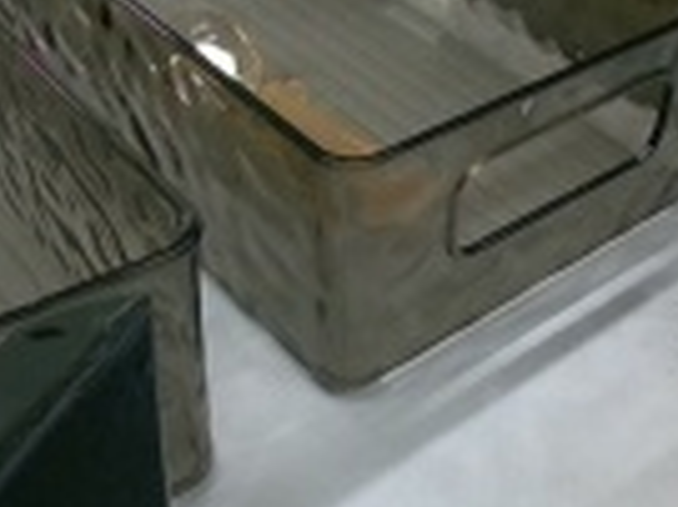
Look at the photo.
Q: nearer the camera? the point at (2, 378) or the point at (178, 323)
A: The point at (2, 378)
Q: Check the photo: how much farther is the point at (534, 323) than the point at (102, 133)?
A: 6.1 centimeters
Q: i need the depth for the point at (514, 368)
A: 29.1 centimeters
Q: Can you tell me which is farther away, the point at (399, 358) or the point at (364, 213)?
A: The point at (399, 358)
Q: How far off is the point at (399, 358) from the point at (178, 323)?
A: 7.9 centimeters
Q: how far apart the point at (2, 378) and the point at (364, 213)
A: 16.2 centimeters
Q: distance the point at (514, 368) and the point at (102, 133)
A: 12.3 centimeters
